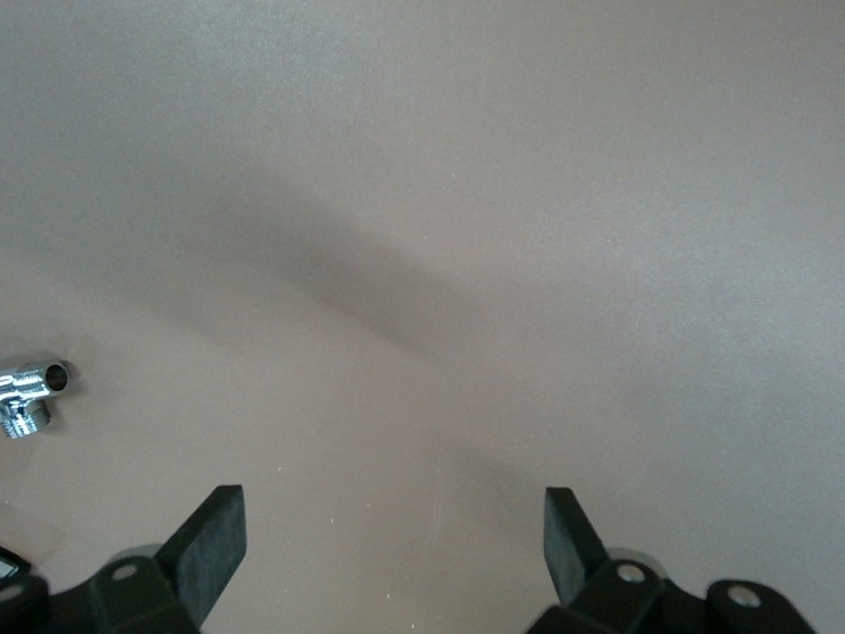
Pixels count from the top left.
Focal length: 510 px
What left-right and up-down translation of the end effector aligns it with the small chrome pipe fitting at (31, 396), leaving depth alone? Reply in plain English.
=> Shift it 19.5 centimeters left and 1.5 centimeters up.
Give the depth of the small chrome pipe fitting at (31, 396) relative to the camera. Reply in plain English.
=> Its depth is about 26.3 centimeters.
